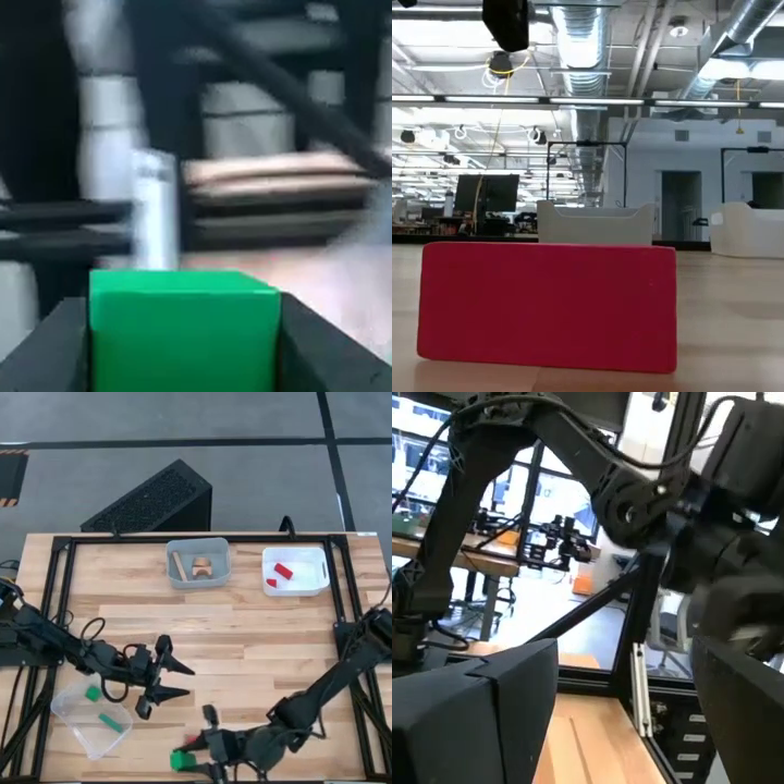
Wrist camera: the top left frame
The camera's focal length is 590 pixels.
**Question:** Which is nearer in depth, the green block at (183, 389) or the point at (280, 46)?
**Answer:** the green block at (183, 389)

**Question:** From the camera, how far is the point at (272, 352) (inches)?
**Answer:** 3.5 inches or so.

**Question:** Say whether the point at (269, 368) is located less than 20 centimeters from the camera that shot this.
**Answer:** Yes

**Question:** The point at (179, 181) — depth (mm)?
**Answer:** Estimated at 501 millimeters.

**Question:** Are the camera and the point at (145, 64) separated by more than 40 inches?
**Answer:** No

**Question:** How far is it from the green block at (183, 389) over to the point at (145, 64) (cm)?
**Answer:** ~39.1 centimeters

